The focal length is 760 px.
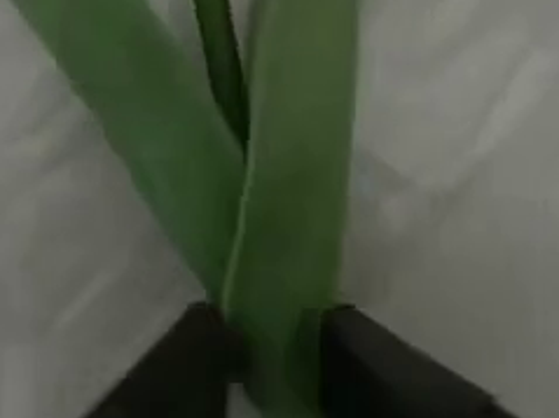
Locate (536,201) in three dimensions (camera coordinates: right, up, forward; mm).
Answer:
(34, 1, 105)

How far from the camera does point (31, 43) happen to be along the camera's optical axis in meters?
0.091

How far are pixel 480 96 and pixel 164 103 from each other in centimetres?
4.1

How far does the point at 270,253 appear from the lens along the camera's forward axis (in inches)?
3.91

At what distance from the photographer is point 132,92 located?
94 millimetres

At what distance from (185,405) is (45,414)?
37mm

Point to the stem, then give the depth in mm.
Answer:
(263, 398), 103 mm

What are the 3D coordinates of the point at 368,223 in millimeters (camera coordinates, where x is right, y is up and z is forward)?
(11, -2, 101)

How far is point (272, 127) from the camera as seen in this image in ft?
0.320

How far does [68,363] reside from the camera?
99 millimetres

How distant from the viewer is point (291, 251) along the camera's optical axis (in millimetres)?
100

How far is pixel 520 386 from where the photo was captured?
4.28 inches

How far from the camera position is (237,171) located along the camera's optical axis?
0.097m
